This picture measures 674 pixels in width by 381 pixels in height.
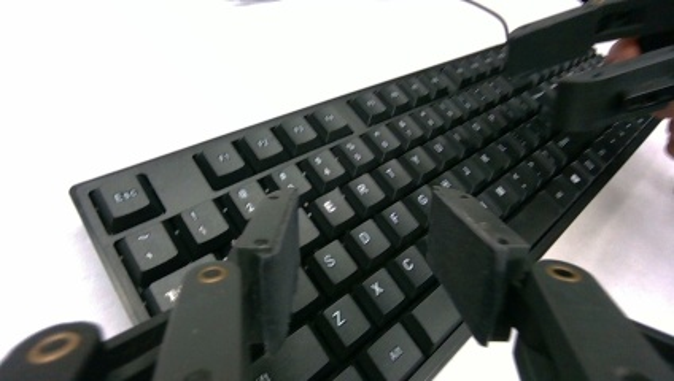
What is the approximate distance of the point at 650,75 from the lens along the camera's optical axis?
0.132 m

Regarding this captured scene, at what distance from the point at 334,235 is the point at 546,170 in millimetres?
142

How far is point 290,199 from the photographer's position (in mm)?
95

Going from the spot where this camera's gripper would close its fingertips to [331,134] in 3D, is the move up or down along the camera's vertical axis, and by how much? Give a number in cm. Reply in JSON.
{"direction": "up", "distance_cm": 3.3}

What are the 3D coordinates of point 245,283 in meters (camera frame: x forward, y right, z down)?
(0.071, -0.019, 0.019)

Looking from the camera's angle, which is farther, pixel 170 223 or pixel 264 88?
pixel 264 88

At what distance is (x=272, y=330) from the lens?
75mm

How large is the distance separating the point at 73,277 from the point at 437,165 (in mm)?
161

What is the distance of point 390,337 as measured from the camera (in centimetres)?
12.3

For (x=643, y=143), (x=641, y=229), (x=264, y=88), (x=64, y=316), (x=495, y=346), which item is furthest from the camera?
(x=643, y=143)

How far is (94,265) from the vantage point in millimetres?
123

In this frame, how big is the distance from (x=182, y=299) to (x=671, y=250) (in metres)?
0.297

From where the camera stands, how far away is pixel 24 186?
0.131 metres

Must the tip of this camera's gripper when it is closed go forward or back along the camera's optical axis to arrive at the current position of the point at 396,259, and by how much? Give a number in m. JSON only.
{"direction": "forward", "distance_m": 0.026}

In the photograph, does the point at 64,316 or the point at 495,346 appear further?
the point at 495,346

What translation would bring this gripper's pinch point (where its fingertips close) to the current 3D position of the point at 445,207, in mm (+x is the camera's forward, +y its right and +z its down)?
(-25, 17, -2)

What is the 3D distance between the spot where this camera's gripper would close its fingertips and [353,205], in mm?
38

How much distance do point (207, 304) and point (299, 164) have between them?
98 mm

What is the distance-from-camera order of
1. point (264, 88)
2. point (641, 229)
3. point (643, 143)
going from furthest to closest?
point (643, 143)
point (641, 229)
point (264, 88)

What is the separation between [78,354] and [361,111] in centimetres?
15.5

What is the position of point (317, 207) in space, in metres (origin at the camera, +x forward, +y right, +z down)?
(0.140, -0.007, 0.007)

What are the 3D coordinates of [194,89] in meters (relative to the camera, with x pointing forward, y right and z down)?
(0.181, -0.074, -0.053)

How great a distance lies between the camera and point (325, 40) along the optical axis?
0.784 feet

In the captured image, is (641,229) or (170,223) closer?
(170,223)

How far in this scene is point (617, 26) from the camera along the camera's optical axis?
16.7cm

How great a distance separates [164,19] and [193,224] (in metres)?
0.150

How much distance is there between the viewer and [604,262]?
200 mm
